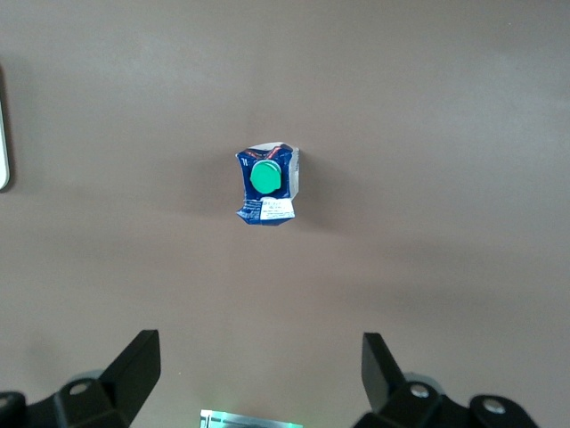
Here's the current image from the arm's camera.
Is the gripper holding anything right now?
No, its two black fingers are open and not holding anything.
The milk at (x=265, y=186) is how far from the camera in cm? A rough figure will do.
around 35 centimetres
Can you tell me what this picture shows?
A small blue and white carton with a green cap sits on a plain greyish surface, with two black gripper fingers at the bottom and parts of other objects at the edges.
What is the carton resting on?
A plain greyish surface
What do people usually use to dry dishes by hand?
A dish towel
